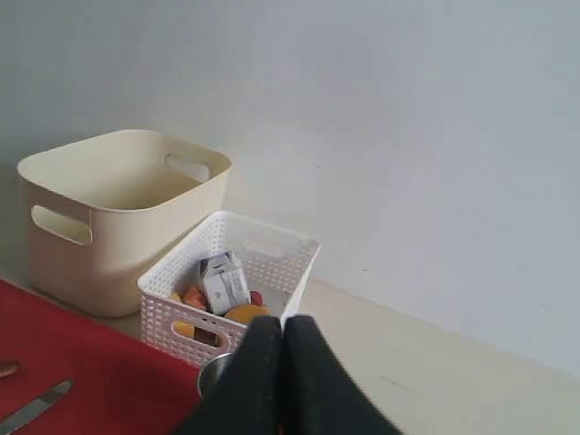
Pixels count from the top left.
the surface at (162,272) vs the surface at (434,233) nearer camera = the surface at (162,272)
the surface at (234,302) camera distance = 61.0cm
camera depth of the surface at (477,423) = 59.5cm
